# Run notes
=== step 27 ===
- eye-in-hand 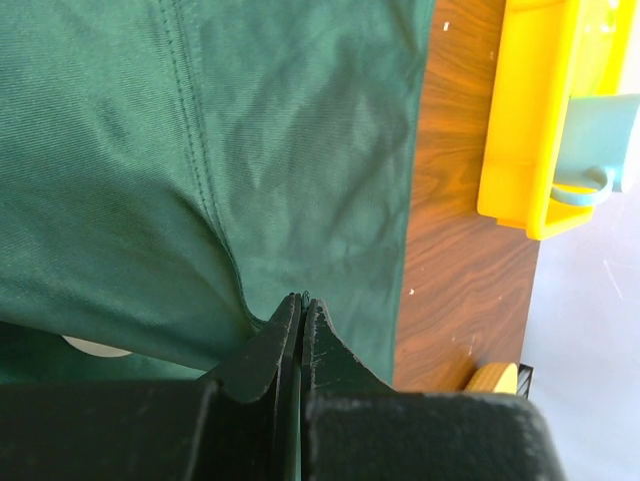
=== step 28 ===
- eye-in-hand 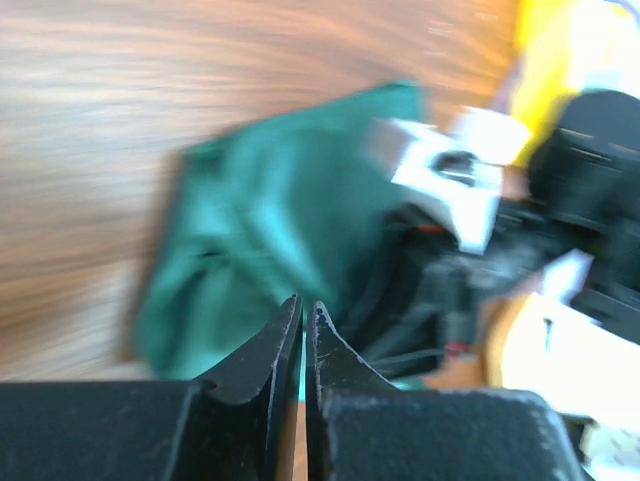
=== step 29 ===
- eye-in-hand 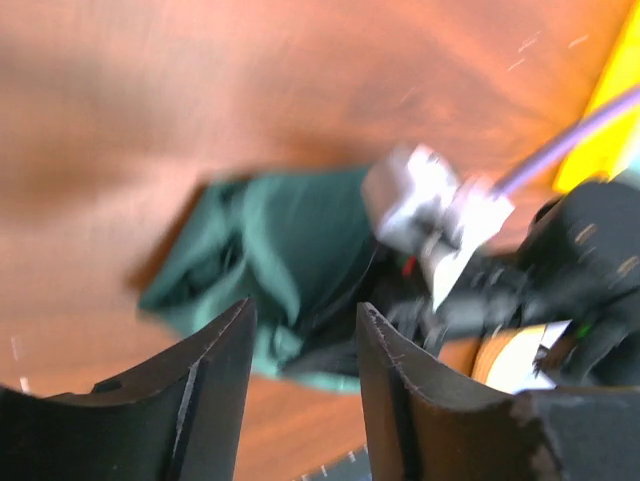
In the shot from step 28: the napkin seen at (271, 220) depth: 228 millimeters.
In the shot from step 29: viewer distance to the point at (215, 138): 199 millimeters.
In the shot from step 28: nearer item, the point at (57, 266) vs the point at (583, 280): The point at (57, 266).
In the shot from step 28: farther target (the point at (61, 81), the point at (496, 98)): The point at (496, 98).
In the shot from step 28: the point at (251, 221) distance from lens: 217 millimeters.
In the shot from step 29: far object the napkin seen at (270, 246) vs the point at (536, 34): The point at (536, 34).
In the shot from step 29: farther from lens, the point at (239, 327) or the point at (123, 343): The point at (123, 343).
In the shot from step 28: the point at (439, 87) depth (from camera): 343 millimeters.
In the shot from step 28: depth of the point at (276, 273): 237 millimeters.
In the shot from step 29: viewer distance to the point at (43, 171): 160 millimeters.
